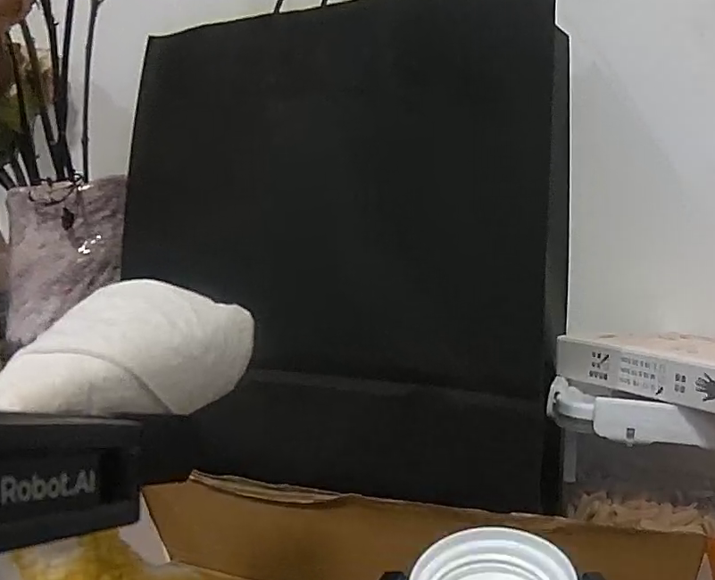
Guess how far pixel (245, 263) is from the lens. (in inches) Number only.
14
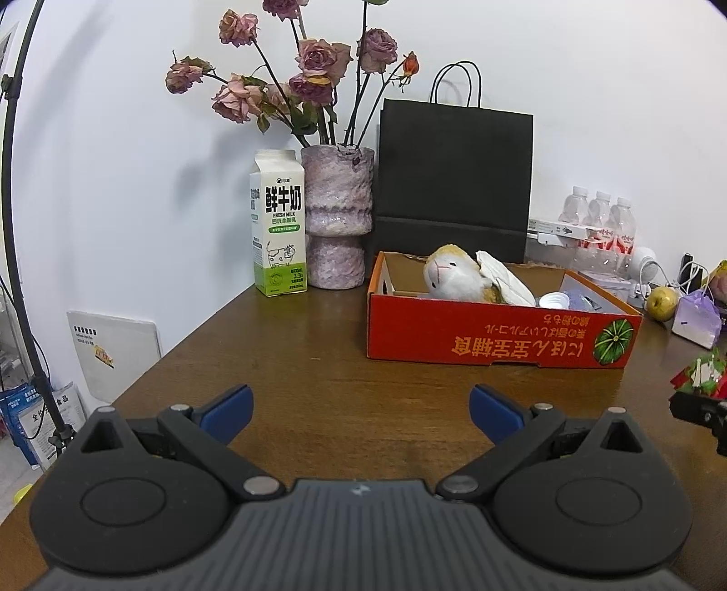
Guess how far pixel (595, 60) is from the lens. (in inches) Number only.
18
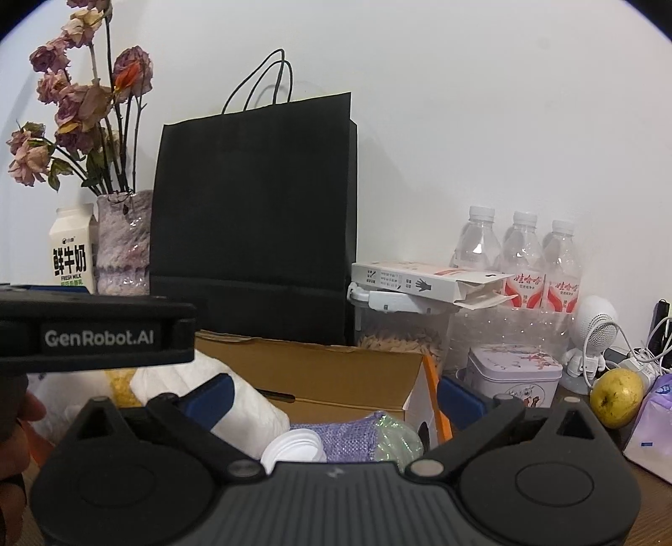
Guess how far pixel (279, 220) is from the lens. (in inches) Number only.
12
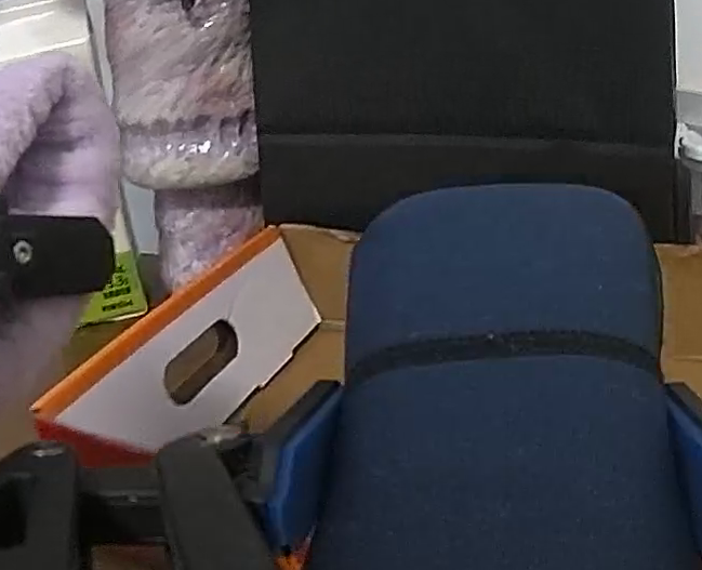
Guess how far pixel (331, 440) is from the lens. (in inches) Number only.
5
